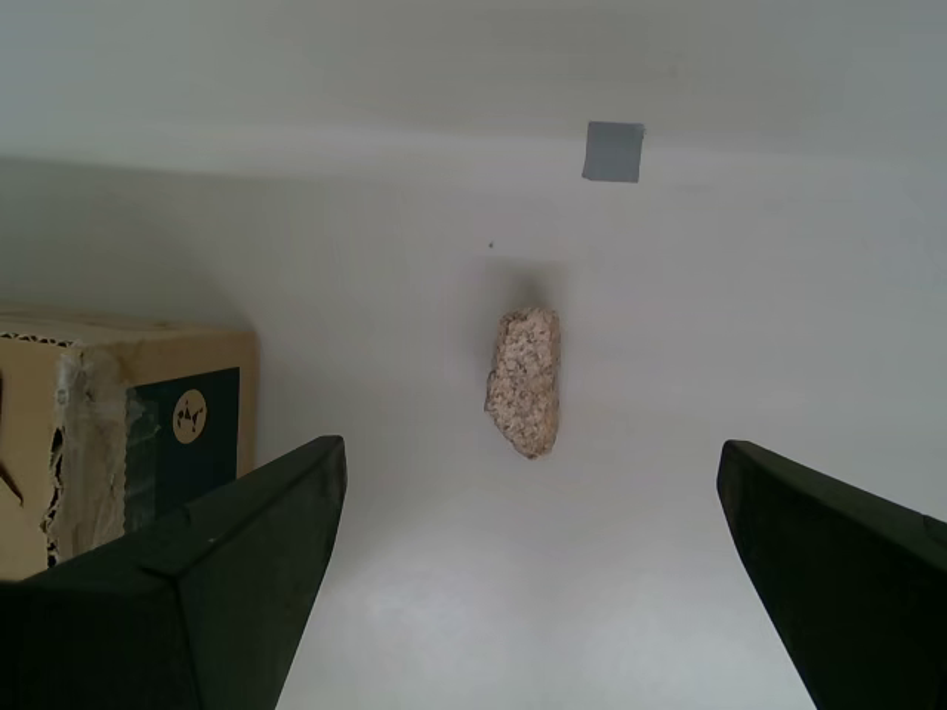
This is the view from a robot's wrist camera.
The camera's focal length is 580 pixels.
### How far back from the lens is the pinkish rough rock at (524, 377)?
roughly 23.8 cm

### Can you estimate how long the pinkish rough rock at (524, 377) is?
roughly 6.2 cm

